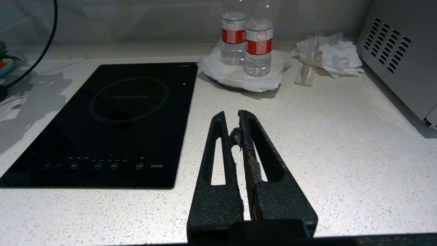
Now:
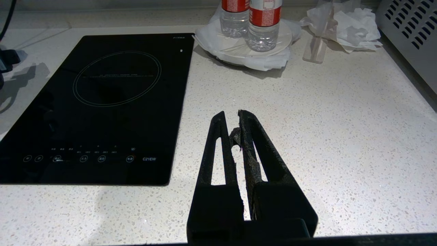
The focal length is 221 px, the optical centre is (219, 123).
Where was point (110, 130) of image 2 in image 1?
[121, 142]
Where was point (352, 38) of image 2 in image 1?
[337, 65]
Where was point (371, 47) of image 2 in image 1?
[354, 73]
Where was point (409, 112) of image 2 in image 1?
[390, 127]
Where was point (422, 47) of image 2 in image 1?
[395, 71]
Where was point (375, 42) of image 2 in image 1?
[357, 69]
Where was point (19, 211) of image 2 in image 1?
[37, 211]
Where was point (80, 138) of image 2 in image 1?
[95, 149]
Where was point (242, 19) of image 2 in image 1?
[240, 50]
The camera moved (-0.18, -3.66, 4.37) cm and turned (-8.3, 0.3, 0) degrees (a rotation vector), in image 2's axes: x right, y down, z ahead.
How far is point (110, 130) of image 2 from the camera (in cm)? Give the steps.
Same point in image 1: (121, 142)
Lens distortion: small
Without the rotation = (121, 142) rotated by (8.3, -0.3, 0) degrees = (120, 110)
Parallax in y = 110 − 130 = -20 px
Pixels from centre = 110 − 123 = -13 px
Depth = (focal length × move down − pixels from centre × move ahead) / parallax = (221 × (-3.66) − (-13) × 4.37) / (-20) = (-808.86 − (-56.81)) / (-20) = -752.05 / (-20) = 37.6 cm
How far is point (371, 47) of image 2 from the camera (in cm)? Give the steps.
Same point in image 1: (354, 73)
Lens distortion: small
Without the rotation = (354, 73) rotated by (8.3, -0.3, 0) degrees = (358, 38)
Parallax in x = 358 − 371 = -13 px
Pixels from centre = 358 − 219 = 139 px
Depth = (focal length × move right − pixels from centre × move ahead) / parallax = (221 × (-0.18) − 139 × 4.37) / (-13) = (-39.78 − 607.43) / (-13) = -647.21 / (-13) = 49.8 cm
